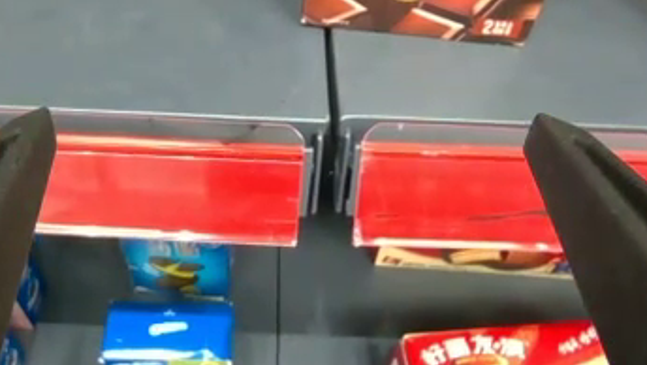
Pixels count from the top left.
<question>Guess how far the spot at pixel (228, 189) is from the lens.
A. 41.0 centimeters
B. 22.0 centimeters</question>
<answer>B. 22.0 centimeters</answer>
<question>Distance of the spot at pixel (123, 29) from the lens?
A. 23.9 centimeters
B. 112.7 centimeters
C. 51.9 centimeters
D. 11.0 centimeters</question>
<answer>A. 23.9 centimeters</answer>
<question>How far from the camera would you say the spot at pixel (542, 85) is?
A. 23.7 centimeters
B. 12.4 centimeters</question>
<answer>A. 23.7 centimeters</answer>
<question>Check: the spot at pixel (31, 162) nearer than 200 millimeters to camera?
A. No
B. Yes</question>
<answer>B. Yes</answer>
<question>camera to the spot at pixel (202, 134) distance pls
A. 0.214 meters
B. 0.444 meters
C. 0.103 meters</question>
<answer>A. 0.214 meters</answer>
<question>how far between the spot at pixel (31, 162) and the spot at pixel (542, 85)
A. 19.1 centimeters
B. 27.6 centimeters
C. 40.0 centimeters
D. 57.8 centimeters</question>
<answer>A. 19.1 centimeters</answer>
